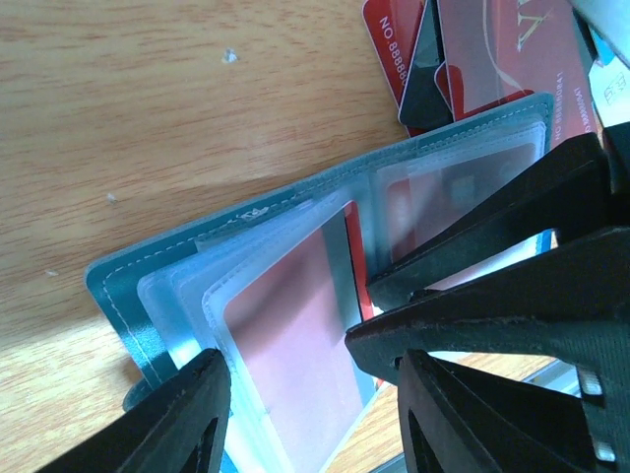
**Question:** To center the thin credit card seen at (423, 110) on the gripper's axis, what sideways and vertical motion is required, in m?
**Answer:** The gripper should go 0.034 meters to the right and 0.054 meters up.

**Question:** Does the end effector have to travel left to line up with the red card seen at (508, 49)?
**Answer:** No.

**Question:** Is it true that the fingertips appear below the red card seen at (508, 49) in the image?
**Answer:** Yes.

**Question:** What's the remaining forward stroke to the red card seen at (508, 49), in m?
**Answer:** Estimated 0.070 meters.

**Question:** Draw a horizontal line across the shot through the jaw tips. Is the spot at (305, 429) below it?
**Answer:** Yes.

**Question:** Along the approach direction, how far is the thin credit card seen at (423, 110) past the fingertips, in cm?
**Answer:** It's 5.5 centimeters.

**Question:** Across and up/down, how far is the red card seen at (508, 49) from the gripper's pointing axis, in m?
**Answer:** In the gripper's frame, pointing the fingers straight at the red card seen at (508, 49) calls for a shift of 0.063 meters to the right and 0.072 meters up.

